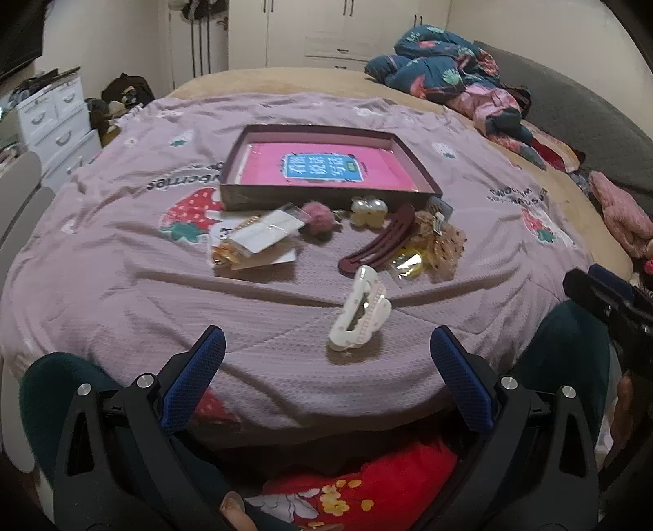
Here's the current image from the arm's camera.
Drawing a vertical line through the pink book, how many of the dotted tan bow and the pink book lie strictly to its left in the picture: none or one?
none

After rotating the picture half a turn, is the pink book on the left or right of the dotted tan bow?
right

